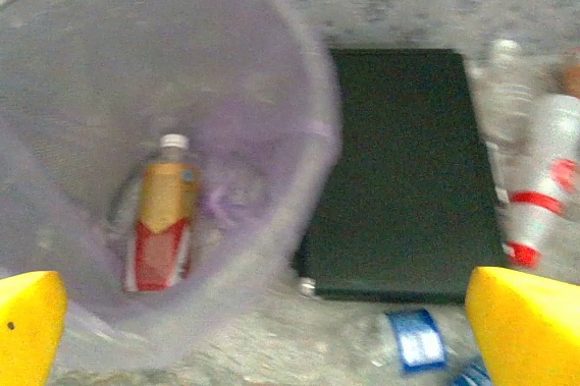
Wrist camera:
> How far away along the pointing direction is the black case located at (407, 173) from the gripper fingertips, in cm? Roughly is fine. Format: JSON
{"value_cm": 30}
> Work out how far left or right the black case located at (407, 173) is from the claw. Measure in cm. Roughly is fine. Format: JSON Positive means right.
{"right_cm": 15}
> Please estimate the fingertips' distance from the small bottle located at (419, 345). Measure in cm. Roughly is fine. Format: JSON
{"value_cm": 34}
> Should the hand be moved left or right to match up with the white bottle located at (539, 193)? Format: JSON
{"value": "right"}
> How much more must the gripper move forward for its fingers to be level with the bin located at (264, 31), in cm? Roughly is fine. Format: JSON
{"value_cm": 21}
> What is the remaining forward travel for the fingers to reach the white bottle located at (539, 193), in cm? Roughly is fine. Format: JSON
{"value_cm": 30}
